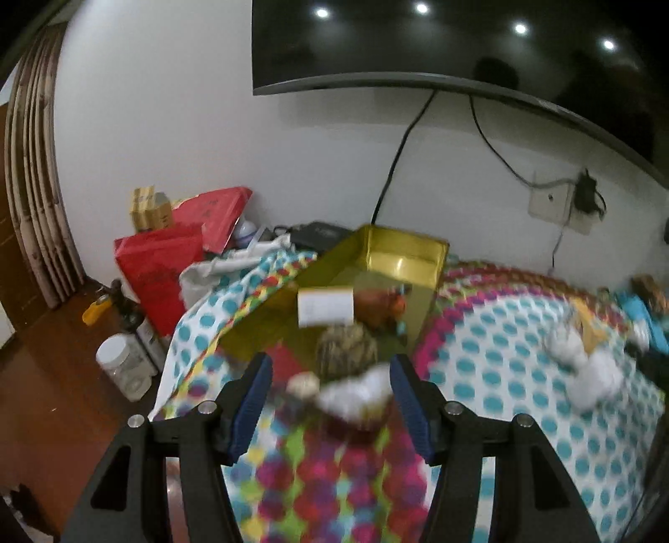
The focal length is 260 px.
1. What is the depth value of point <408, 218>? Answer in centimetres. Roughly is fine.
47 cm
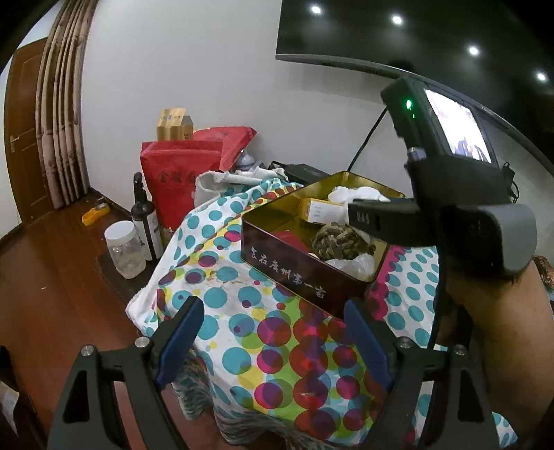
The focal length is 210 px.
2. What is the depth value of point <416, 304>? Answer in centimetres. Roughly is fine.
21 cm
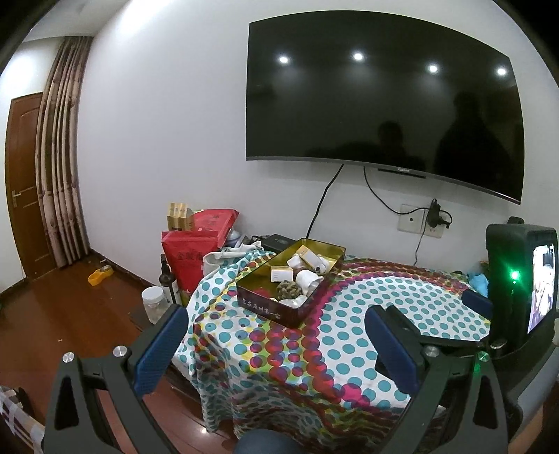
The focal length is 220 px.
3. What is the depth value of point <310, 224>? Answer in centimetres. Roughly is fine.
75 cm
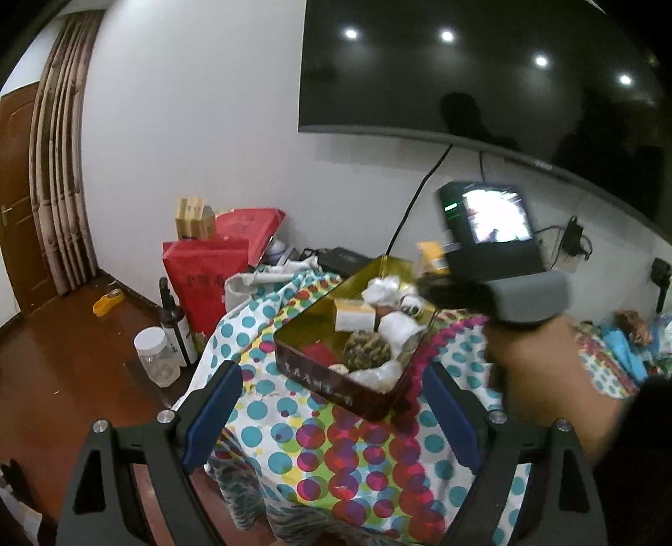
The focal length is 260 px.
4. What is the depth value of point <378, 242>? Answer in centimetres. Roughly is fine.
60 cm
